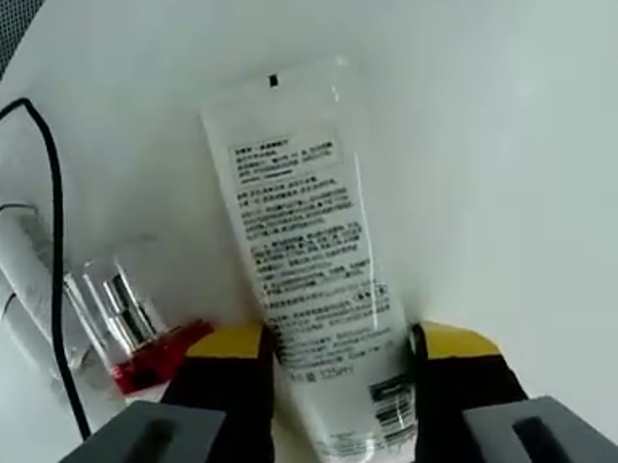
Input: Checking: how far is pixel (287, 330) from my camera right now (cm)?
Output: 10.6
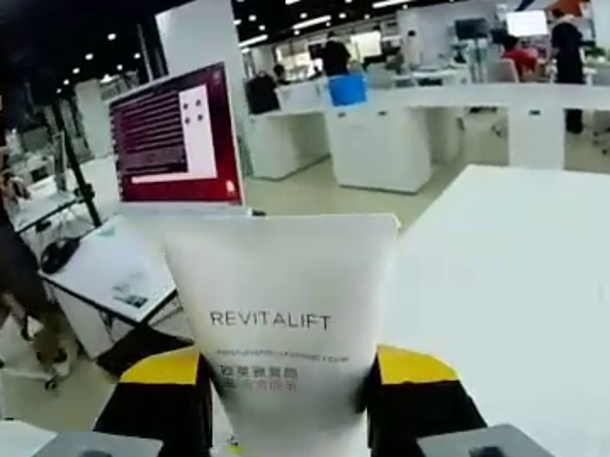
Input: Checking: how far is pixel (119, 131) from my camera right now (cm)?
Output: 64.3
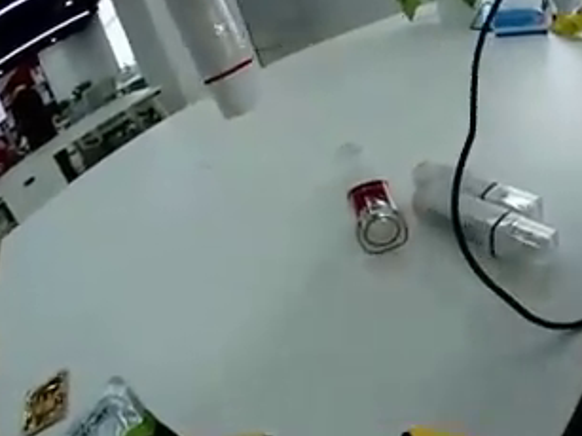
Input: Checking: how far is pixel (54, 84) from my camera right now (cm)?
Output: 510.3
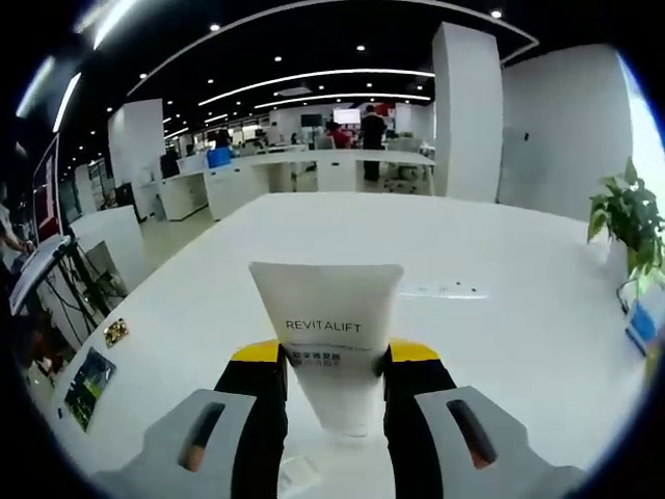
Input: Checking: how far is pixel (280, 124) from my camera right now (cm)?
Output: 525.0
